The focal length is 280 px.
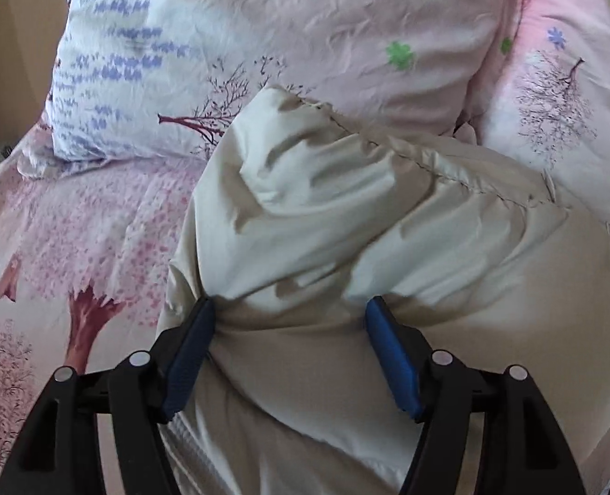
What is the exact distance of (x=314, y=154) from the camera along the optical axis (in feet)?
0.339

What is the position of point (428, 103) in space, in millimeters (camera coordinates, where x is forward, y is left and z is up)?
(199, -105, 118)

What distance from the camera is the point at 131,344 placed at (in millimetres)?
153

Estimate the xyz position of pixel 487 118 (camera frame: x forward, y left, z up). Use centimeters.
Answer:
(25.3, -21.4, 14.5)

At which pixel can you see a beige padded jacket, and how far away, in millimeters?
[407, 255], 116 millimeters

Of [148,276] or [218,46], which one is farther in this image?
[148,276]

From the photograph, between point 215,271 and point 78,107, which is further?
point 78,107

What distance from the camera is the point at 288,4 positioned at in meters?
0.136

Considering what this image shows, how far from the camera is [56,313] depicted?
0.473 ft

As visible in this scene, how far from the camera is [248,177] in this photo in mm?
116

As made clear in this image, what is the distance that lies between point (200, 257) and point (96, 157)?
19.1 cm

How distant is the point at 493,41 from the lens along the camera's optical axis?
19.0cm

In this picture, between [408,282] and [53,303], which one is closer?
[408,282]

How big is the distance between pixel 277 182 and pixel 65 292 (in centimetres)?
18.3

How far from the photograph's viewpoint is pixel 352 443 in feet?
0.331

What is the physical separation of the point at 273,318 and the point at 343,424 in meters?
0.056

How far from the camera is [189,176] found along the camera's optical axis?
8.70 inches

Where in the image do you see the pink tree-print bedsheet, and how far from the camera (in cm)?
[75,255], 17.0 cm

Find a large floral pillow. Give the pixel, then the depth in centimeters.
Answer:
[291, 25], 14.5 centimeters

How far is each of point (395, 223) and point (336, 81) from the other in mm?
121
